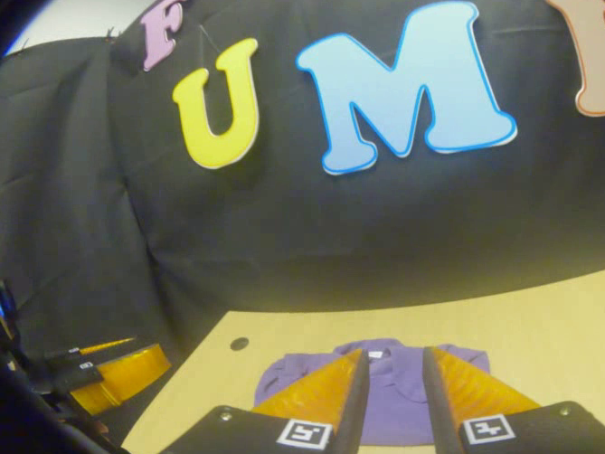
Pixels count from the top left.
distance from camera to pixel (453, 174) (meters)?
=> 0.437
Work out how far pixel (453, 174) is from pixel (352, 328). Report lengths in meters.
=> 0.420
So how much further back is pixel (189, 320) than pixel (486, 290), then (meters)?
=> 0.522
Estimate how far pixel (543, 177) lies from pixel (545, 105) in the physical scene. Report lengths in meters.
=> 0.151
How far away from the viewer does pixel (352, 328) sit (meters)?
=> 0.599
Report the point-to-point distance between pixel (481, 250) and pixel (486, 290). Report lengths in meters.
=> 0.117
Compare pixel (545, 105) with pixel (481, 250): which one is closer to the camera?
=> pixel (545, 105)
